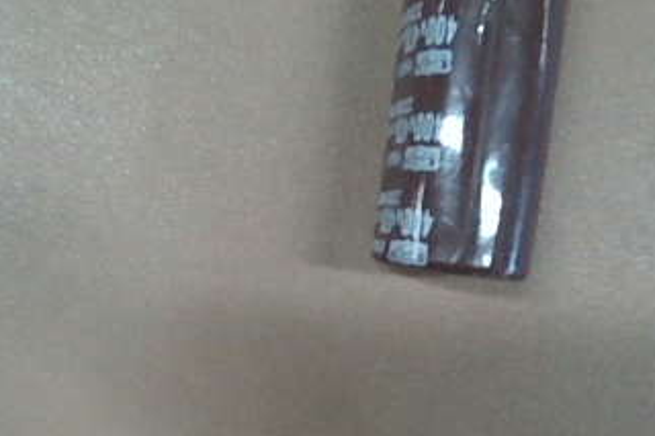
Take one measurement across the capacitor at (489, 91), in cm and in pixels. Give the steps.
Real span: about 2.8 cm
Opposite edges: (396, 80), (553, 100)
Apparent span = sqrt((553 - 396)^2 + (100 - 80)^2) = 158 px
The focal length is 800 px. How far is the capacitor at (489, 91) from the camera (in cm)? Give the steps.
Distance = focal length * real span / apparent span = 800 * 2.8 / 158 = 14.2 cm
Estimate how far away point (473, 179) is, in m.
0.14
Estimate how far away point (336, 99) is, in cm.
16.0
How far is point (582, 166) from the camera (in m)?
0.17
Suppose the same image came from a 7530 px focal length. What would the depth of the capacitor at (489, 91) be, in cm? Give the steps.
Distance = focal length * real span / apparent span = 7530 * 2.8 / 158 = 133.4 cm
